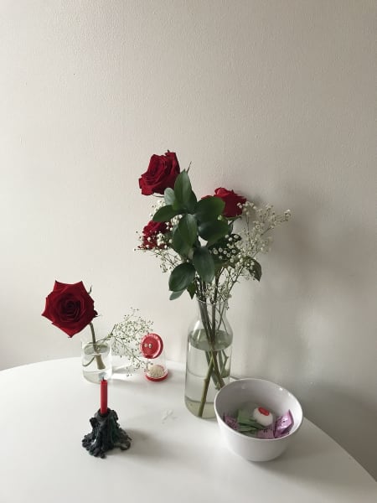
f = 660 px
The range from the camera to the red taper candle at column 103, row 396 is 97 centimetres.
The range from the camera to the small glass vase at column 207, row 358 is 102 centimetres.
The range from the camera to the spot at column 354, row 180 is 96 centimetres.
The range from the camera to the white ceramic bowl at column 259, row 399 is 103 centimetres.
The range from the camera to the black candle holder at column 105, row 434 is 97 centimetres.
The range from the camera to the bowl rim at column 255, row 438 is 94 centimetres.
